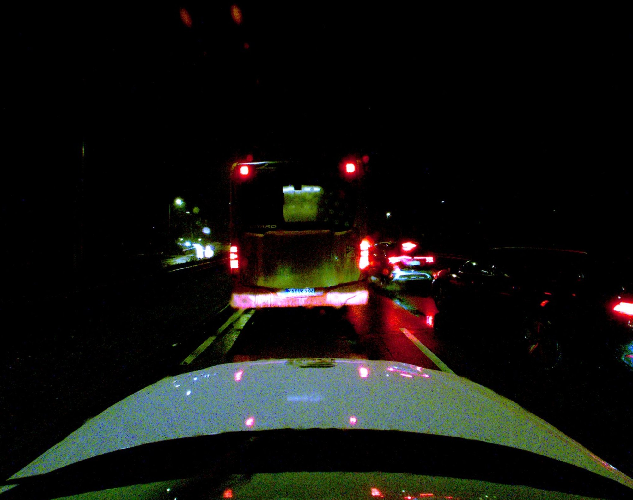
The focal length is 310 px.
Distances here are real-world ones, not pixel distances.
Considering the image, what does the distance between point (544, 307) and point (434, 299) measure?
11.1 ft

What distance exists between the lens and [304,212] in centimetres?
549

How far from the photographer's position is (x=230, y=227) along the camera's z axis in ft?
17.6

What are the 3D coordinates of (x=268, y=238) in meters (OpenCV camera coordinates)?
(-0.87, -0.21, 5.45)

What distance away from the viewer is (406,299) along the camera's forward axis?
8.15 meters

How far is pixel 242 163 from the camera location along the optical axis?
18.1 ft

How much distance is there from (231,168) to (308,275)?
7.77ft

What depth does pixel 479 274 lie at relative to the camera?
5290 mm

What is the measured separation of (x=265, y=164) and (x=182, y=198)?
64245 millimetres

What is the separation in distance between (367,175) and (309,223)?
1.37m

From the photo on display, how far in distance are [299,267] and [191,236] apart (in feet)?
197

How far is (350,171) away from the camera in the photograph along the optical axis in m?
5.46

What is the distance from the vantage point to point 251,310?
215 inches

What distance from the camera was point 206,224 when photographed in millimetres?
60709

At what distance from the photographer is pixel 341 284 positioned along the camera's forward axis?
5556 millimetres

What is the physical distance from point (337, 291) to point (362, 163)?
7.71 ft

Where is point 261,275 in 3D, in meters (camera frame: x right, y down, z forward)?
(-0.99, 0.45, 5.48)

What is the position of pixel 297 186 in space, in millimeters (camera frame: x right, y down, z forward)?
(-350, -1130, 5494)
